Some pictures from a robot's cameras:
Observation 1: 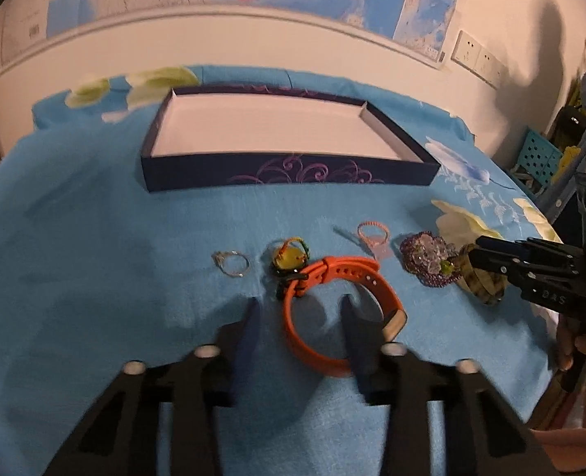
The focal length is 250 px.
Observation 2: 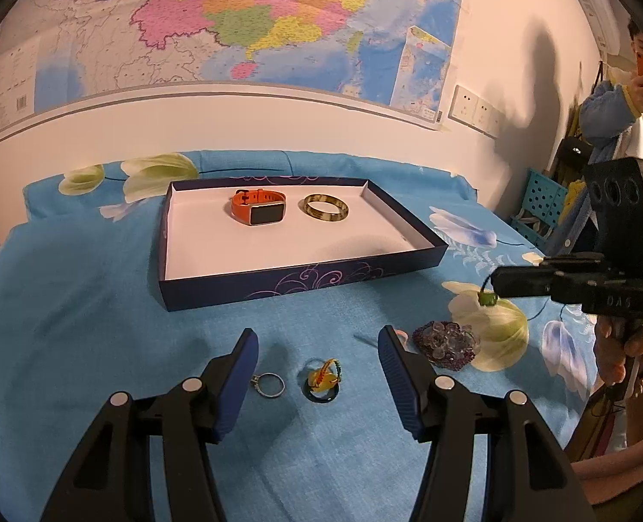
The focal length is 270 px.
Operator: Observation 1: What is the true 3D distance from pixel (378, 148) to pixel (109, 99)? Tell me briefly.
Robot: Roughly 0.415 m in a straight line.
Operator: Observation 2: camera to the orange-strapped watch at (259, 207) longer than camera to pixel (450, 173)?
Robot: No.
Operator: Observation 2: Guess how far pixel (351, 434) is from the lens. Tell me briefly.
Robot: Roughly 0.135 m from the viewpoint.
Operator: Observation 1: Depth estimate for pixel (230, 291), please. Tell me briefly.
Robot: 0.134 m.
